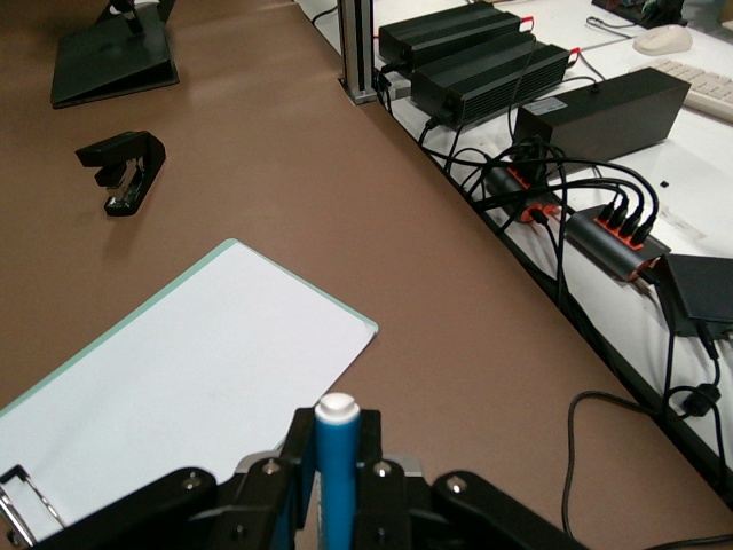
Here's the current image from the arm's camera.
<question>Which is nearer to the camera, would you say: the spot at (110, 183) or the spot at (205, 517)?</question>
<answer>Looking at the spot at (110, 183) and the spot at (205, 517), the camera sits closer to the spot at (205, 517).</answer>
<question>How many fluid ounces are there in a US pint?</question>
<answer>There are 16 US fluid ounces in a US pint.</answer>
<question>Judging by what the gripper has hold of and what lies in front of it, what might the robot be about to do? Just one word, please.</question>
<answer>Writing</answer>
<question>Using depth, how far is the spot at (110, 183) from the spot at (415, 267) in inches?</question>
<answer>distance from the spot at (110, 183) to the spot at (415, 267) is roughly 15.1 inches</answer>
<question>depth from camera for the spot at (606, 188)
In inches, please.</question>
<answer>The estimated depth of the spot at (606, 188) from the camera is 19.0 inches.</answer>
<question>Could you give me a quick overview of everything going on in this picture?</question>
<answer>A gripper at the bottom of the view holds a blue object with a white end above a brown surface, where a white board with a metal clip and a black stapler are lying. On the right, a white surface is crowded with black electronic boxes, hubs with orange parts and tangled black cables. A pale mouse and keyboard sit near the top right corner.</answer>
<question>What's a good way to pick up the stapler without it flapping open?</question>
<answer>Grip it across its sides around the middle, holding the top and bottom arms steady, and lift it gently.</answer>
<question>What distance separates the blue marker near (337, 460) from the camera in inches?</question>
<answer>From the lens, the blue marker near (337, 460) is about 5.5 inches away.</answer>
